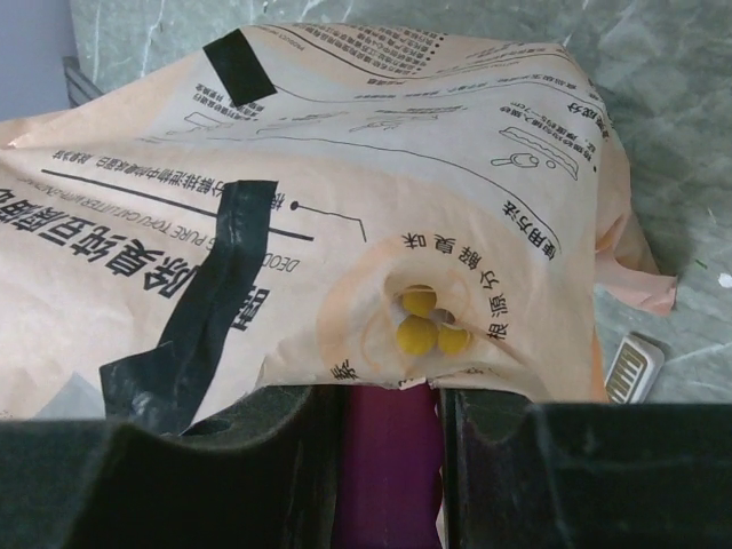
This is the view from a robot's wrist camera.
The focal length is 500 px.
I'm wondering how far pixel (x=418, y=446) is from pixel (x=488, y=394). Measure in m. 0.020
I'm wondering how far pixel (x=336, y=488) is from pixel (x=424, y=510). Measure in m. 0.017
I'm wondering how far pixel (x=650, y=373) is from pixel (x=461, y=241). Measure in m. 0.182
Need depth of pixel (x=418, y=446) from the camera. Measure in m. 0.098
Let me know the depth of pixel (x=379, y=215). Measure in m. 0.117
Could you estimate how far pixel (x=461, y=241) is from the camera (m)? 0.111
